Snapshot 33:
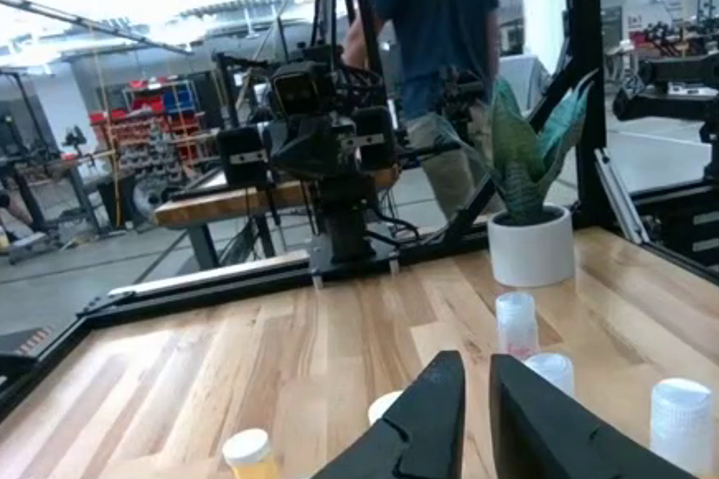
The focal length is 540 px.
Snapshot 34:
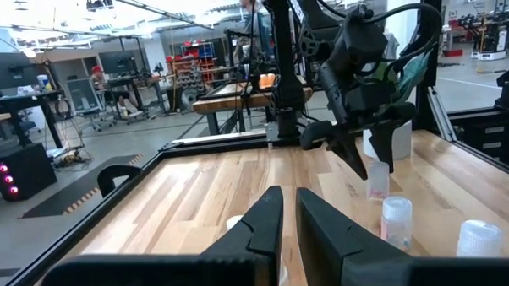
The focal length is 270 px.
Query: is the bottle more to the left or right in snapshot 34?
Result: Right
